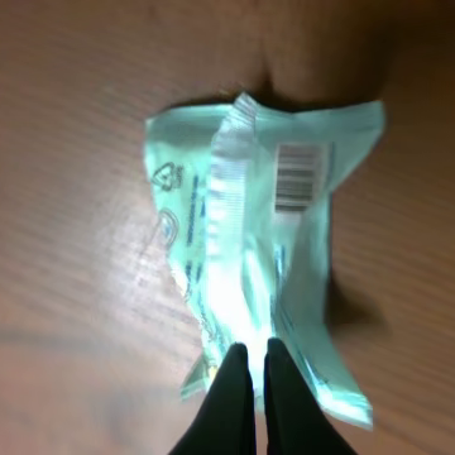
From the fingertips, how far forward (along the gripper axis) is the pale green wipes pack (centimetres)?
7.6 cm.
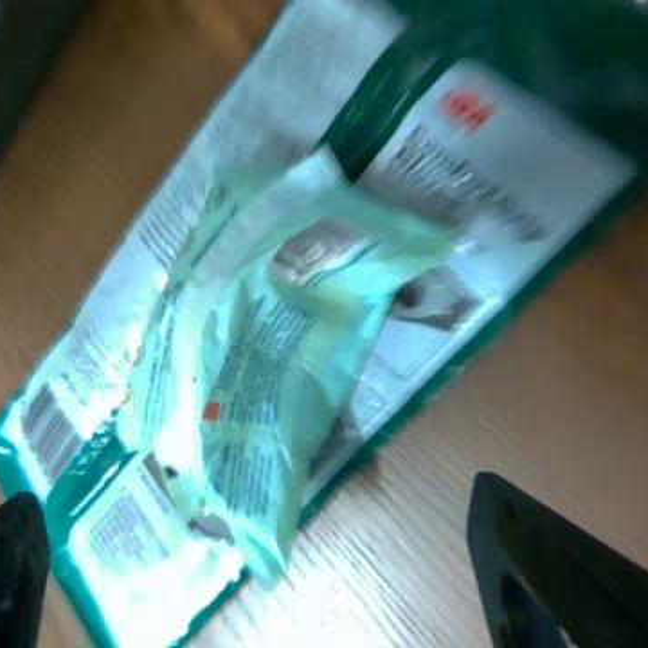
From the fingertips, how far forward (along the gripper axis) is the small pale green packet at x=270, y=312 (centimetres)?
8.4 cm.
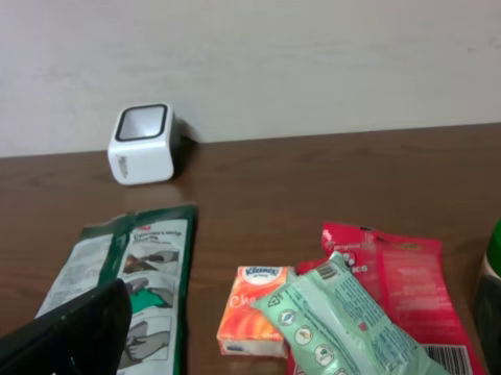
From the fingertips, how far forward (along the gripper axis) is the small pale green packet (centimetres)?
8.1 cm.
